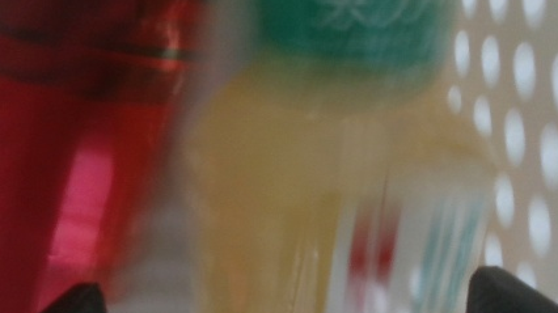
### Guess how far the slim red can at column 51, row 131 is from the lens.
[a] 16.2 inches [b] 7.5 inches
b

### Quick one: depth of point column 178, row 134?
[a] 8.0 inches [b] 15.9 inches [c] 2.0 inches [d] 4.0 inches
a

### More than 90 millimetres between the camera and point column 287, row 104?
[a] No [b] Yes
b

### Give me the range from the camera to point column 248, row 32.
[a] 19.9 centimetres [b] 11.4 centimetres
a

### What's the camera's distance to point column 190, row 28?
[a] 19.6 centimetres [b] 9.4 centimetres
a

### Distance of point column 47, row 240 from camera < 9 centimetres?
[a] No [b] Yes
a

